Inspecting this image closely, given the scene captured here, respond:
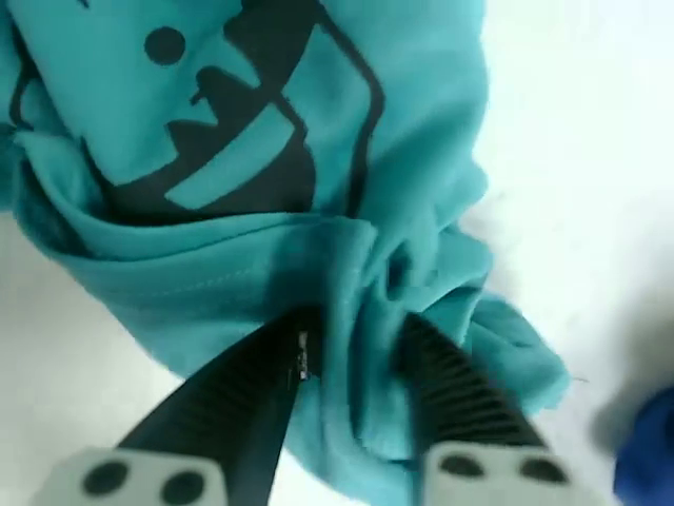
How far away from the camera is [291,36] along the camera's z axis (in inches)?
4.41

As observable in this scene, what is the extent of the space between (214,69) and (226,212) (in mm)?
34

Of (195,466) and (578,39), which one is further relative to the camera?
(578,39)

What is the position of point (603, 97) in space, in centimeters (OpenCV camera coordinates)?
(8.4, -5.1, 15.6)

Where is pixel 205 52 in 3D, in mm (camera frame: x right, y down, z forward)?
(-34, -48, 113)

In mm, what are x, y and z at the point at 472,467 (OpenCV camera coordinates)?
(19, 32, 72)

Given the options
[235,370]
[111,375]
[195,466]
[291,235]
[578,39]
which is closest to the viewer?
[195,466]

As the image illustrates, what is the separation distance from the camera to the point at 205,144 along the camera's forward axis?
0.378ft

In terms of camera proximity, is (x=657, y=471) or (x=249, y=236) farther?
(x=657, y=471)

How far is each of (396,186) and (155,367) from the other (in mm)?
116

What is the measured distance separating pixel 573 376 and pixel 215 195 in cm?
15.2

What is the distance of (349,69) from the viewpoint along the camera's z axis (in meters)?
0.113

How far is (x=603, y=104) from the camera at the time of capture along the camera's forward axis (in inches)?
6.17

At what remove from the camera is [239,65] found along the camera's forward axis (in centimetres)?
11.3

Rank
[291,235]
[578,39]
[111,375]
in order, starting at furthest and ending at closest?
1. [111,375]
2. [578,39]
3. [291,235]

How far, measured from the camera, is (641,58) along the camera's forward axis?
0.153 meters

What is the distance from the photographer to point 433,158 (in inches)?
4.66

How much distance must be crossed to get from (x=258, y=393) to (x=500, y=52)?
0.412 ft

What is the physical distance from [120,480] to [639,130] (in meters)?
0.175

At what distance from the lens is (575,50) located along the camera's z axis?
15.1 centimetres

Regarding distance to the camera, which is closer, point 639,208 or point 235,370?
point 235,370

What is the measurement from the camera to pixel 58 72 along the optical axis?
10.8 cm

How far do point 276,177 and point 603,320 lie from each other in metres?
0.136
